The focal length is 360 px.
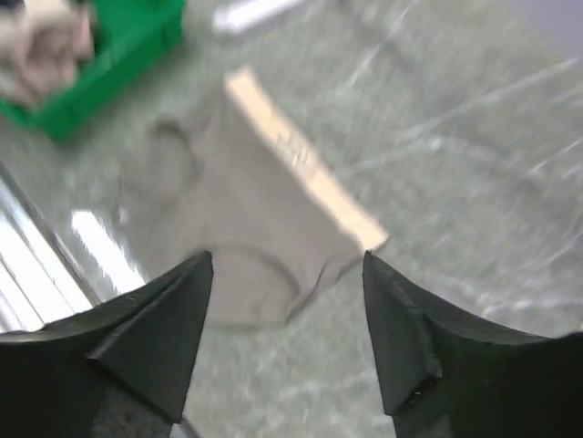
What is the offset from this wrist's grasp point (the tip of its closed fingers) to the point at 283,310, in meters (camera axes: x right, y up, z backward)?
(-0.011, -0.084, -0.245)

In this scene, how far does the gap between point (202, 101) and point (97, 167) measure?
0.496ft

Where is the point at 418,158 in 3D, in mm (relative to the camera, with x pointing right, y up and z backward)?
(154, 76, -459)

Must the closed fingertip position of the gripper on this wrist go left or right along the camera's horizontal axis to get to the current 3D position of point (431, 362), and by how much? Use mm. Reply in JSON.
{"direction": "right", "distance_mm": 32}

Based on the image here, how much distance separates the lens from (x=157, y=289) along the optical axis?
10.2 centimetres

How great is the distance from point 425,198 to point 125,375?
42.1 centimetres

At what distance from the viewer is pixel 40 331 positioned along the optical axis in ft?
0.235

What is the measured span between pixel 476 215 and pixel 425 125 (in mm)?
134

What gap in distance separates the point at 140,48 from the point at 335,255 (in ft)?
1.119

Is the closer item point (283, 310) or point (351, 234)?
point (283, 310)

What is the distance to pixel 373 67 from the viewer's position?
49.3 cm

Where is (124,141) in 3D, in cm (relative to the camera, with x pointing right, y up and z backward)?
(-21.3, 9.2, -43.6)

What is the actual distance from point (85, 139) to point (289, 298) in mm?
313

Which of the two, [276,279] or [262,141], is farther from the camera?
[262,141]

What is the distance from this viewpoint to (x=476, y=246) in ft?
1.416

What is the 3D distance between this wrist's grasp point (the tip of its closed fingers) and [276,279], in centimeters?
26.0

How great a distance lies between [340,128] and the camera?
46.3 centimetres

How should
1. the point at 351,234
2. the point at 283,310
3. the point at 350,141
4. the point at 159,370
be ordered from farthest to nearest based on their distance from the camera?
the point at 350,141
the point at 351,234
the point at 283,310
the point at 159,370

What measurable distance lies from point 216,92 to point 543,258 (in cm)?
46.0

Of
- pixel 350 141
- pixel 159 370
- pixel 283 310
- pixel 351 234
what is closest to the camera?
pixel 159 370

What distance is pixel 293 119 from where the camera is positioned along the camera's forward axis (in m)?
0.461

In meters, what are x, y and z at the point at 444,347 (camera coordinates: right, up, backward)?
(0.027, -0.024, -0.066)

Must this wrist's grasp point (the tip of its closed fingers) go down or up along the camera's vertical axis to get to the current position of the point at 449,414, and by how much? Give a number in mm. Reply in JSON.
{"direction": "down", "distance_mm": 19}

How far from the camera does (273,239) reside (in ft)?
1.364

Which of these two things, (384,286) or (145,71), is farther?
(145,71)

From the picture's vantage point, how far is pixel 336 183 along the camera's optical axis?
17.34 inches

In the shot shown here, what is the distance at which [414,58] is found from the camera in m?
0.502
